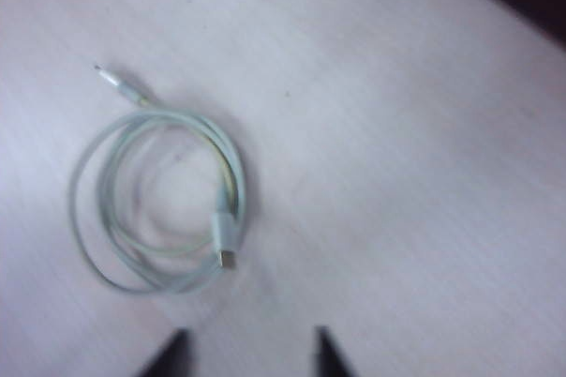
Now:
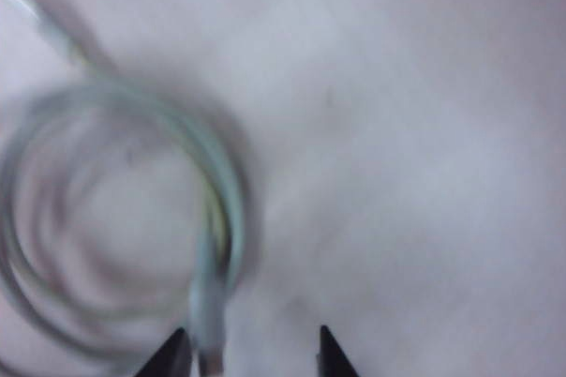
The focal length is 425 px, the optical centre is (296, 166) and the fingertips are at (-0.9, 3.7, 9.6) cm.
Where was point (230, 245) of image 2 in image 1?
[237, 194]
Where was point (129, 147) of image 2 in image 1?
[176, 151]
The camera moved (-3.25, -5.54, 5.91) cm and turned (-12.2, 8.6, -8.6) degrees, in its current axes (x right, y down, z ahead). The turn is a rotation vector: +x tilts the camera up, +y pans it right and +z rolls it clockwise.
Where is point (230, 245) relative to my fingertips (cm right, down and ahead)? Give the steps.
In image 1: (237, 194)
Lens distortion: small
Corrected for the turn = (237, 194) rotated by (12.2, -8.6, 8.6) degrees = (172, 88)
Disparity in y = 88 − 245 = -157 px
Pixels from centre = 88 − 166 = -78 px
Depth = (focal length × move down − pixels from centre × move ahead) / disparity = (425 × (-5.54) − (-78) × 5.91) / (-157) = (-2354.5 − (-460.98)) / (-157) = -1893.52 / (-157) = 12.1 cm
Right of the camera = (x − centre x) × depth / focal length = (230 − 296) × 12.1 / 425 = -1.9 cm
Down from the camera = (y − centre y) × depth / focal length = (245 − 166) × 12.1 / 425 = 2.2 cm
From the fingertips = (right, down, depth) − fingertips = (-1.9, 2.2, 12.1) − (-0.9, 3.7, 9.6) = (-1.0, -1.5, 2.5) cm
Between the fingers? no
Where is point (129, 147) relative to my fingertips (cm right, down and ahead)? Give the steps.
In image 1: (176, 151)
Lens distortion: small
Corrected for the turn = (176, 151) rotated by (12.2, -8.6, 8.6) degrees = (109, 30)
Disparity in y = 30 − 147 = -117 px
Pixels from centre = 30 − 166 = -136 px
Depth = (focal length × move down − pixels from centre × move ahead) / disparity = (425 × (-5.54) − (-136) × 5.91) / (-117) = (-2354.5 − (-803.76)) / (-117) = -1550.74 / (-117) = 13.3 cm
Right of the camera = (x − centre x) × depth / focal length = (129 − 296) × 13.3 / 425 = -5.2 cm
Down from the camera = (y − centre y) × depth / focal length = (147 − 166) × 13.3 / 425 = -0.6 cm
From the fingertips = (right, down, depth) − fingertips = (-5.2, -0.6, 13.3) − (-0.9, 3.7, 9.6) = (-4.3, -4.3, 3.7) cm
Between the fingers? no
